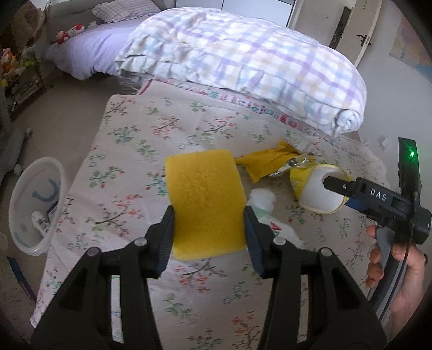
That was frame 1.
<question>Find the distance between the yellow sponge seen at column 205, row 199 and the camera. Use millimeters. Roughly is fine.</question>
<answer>approx. 117 millimeters</answer>
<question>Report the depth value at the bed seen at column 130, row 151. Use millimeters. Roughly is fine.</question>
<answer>approx. 229 millimeters</answer>
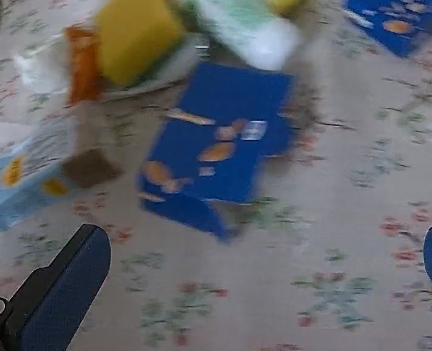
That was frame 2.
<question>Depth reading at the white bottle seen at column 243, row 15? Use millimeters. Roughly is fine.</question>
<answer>approx. 228 millimeters</answer>
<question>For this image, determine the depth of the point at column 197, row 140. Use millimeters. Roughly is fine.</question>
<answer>approx. 221 millimeters</answer>
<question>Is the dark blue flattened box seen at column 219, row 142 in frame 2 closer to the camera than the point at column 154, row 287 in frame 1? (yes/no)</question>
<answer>no</answer>
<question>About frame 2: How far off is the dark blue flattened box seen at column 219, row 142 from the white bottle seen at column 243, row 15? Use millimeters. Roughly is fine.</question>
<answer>approx. 87 millimeters</answer>
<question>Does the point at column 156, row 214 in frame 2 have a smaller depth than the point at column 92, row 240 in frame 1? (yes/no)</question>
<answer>no</answer>
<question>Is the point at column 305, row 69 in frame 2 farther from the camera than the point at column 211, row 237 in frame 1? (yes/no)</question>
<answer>yes</answer>
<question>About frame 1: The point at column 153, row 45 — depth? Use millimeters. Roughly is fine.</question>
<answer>approx. 308 millimeters</answer>
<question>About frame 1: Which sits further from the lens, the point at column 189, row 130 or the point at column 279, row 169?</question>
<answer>the point at column 189, row 130</answer>
